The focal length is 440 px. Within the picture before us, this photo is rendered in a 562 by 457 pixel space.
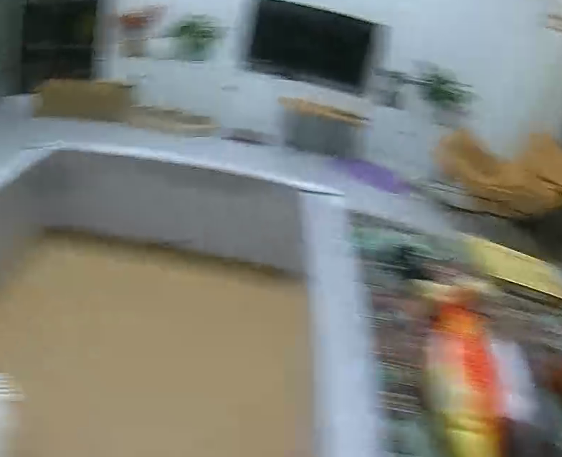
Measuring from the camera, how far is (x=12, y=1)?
2.70 meters

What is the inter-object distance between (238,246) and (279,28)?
2.77 metres

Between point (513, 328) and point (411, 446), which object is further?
point (513, 328)

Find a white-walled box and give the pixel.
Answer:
[327, 355]

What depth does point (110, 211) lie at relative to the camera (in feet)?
1.58

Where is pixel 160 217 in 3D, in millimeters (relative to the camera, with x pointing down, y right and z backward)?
(-15, -134, -486)

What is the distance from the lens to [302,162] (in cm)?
268.6

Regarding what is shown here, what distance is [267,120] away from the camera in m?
3.00

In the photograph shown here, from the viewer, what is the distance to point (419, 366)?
399 mm

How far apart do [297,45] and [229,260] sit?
2785 mm

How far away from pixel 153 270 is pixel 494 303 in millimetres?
447

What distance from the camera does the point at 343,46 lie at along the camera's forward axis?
288.6 centimetres

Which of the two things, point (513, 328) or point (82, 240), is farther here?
point (513, 328)

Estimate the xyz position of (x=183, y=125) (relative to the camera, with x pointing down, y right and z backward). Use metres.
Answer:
(-0.677, -0.592, -2.732)

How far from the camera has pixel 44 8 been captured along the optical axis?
2.74m

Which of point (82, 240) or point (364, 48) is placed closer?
point (82, 240)

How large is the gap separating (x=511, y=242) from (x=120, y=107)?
8.331ft

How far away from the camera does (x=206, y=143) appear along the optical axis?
265.3 centimetres
